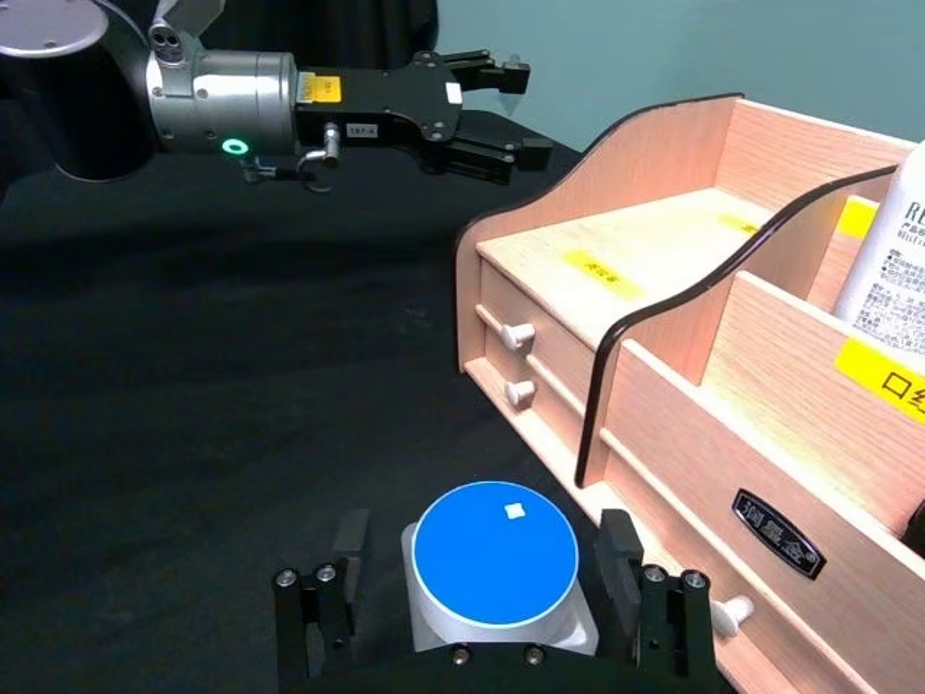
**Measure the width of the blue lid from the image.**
It's about 0.052m across.

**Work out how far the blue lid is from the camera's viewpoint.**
Somewhere near 0.182m.

